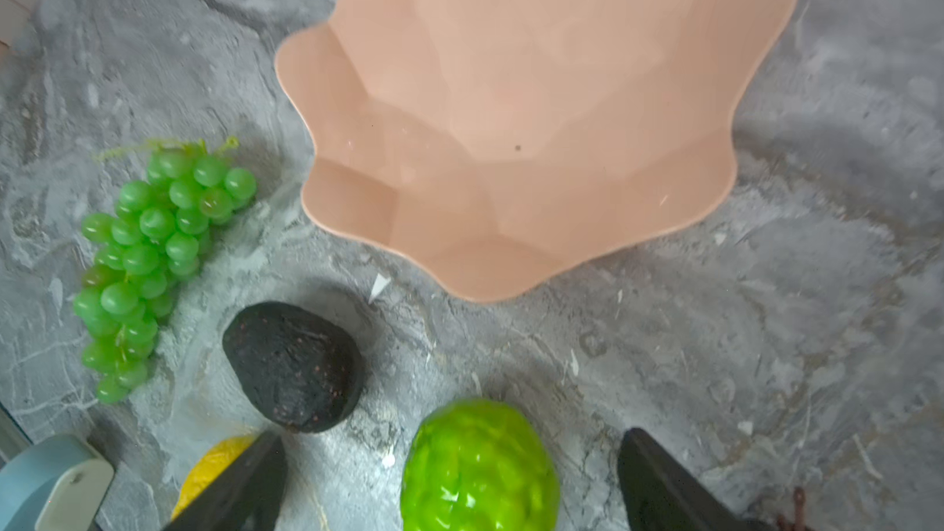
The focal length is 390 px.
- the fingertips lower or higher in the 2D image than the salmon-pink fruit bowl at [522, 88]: Lower.
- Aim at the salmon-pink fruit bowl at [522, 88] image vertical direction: Up.
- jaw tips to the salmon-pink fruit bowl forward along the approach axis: 201 millimetres.
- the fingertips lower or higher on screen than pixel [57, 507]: Higher.
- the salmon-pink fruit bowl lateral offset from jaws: Right 51 millimetres.
